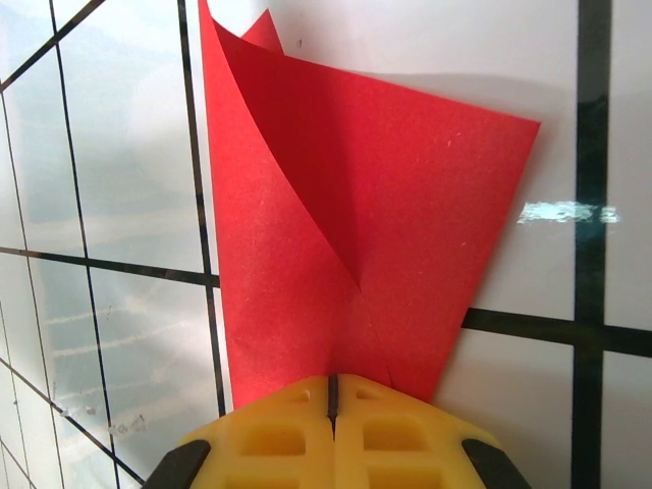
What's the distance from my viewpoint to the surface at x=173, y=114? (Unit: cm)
The surface at x=173, y=114 sits about 12.4 cm away.
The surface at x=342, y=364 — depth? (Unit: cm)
Maybe 8.9 cm.
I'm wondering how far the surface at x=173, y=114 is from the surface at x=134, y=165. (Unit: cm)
Looks like 3.2 cm.
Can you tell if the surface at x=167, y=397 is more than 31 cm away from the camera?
No
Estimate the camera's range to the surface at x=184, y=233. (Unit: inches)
Depth: 5.1 in.
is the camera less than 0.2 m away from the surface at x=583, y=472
Yes
